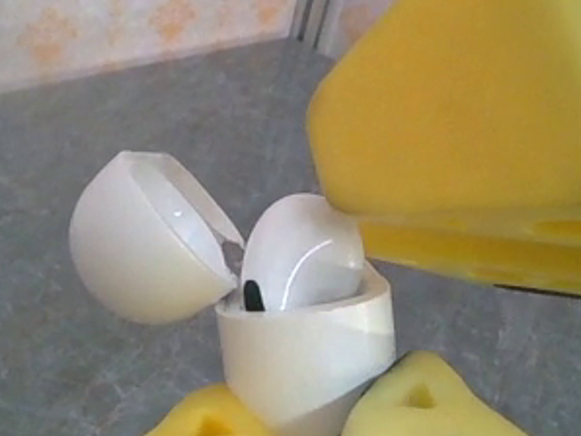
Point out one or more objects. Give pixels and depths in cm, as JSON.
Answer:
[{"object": "white charging case", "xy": [307, 347], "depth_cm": 8.3}]

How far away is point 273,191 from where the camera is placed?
0.608 meters

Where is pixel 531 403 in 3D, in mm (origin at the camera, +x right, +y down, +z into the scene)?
(150, 115, 488)

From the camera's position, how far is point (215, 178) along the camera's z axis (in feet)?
1.980

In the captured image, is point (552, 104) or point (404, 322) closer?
point (552, 104)

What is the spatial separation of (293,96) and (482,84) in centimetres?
69.0

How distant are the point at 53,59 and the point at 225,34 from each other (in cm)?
21.4

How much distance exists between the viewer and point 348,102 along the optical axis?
0.084 m

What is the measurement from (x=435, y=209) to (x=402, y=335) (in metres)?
0.443

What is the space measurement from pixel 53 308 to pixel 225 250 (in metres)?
0.388

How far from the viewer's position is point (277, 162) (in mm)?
646

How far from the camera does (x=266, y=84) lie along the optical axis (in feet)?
2.490

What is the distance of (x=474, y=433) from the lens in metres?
0.073

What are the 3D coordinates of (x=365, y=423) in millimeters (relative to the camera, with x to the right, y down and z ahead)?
(7, 19, 76)

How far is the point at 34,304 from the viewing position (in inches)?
17.85

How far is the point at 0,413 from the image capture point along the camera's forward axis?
39.2 centimetres

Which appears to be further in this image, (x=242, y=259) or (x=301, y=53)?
(x=301, y=53)

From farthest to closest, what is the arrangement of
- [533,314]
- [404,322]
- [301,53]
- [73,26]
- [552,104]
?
[301,53]
[73,26]
[533,314]
[404,322]
[552,104]
